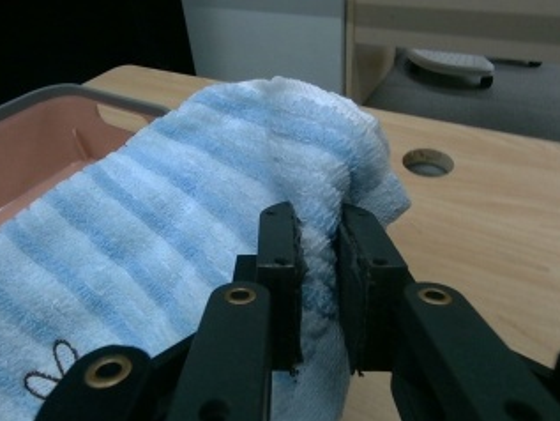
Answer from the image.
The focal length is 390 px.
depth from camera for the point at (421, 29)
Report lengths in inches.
49.6in.
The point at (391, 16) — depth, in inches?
The camera is 50.3in from the point at (391, 16).
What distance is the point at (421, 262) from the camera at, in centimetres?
29.2cm.
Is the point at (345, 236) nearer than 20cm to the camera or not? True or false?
true
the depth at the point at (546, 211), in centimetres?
The camera is 31.9cm from the point at (546, 211).
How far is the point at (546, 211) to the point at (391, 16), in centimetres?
Best guess: 116.7cm.
